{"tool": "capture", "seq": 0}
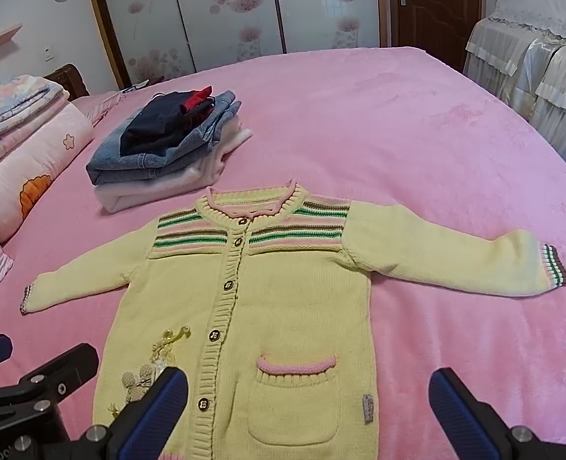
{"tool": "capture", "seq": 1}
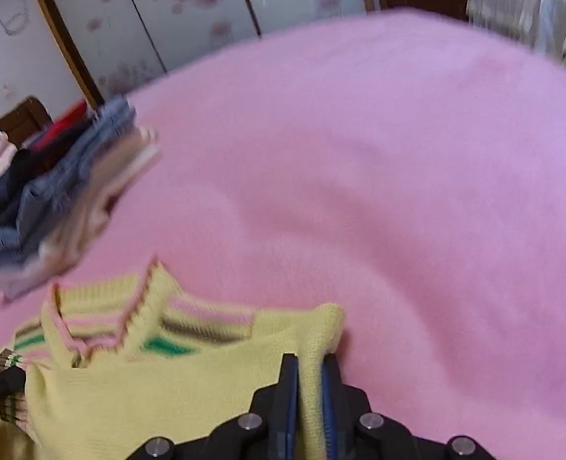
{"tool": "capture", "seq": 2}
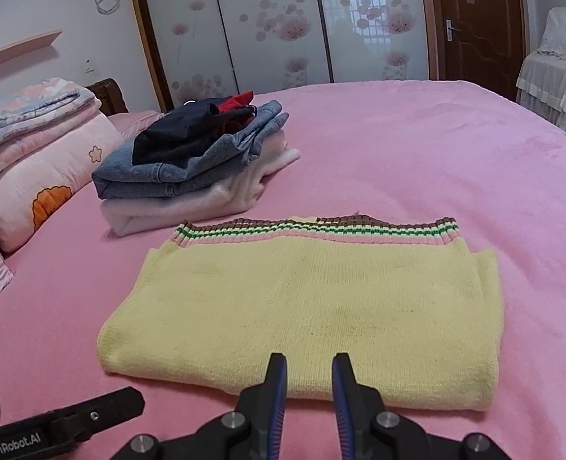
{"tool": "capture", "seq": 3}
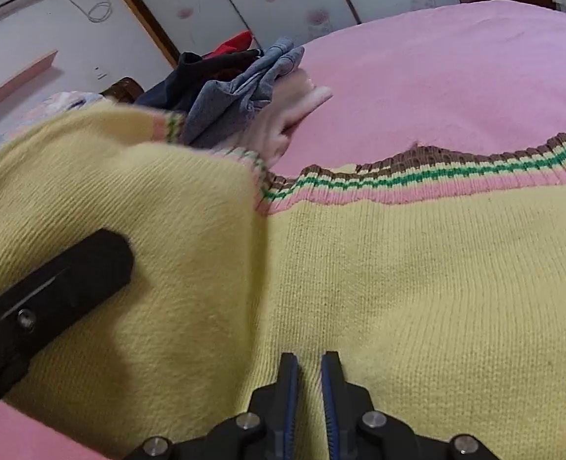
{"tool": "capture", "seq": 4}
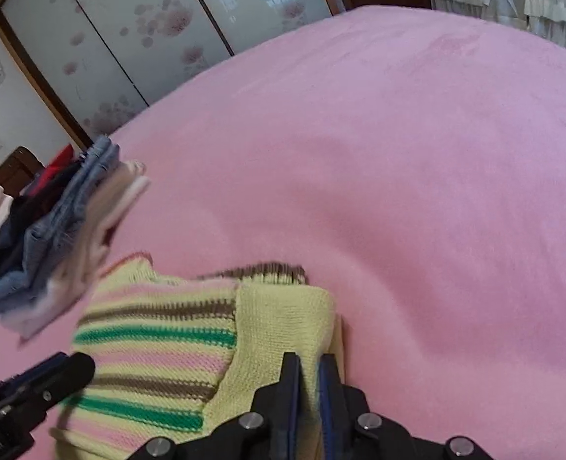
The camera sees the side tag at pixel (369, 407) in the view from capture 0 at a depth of 21.5 cm.
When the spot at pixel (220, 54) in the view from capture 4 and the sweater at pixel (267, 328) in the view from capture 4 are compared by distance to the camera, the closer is the sweater at pixel (267, 328) in the view from capture 4.
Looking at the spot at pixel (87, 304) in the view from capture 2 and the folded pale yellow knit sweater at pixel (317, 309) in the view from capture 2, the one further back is the spot at pixel (87, 304) in the view from capture 2.
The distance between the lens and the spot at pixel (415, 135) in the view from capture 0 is 55.1 cm.
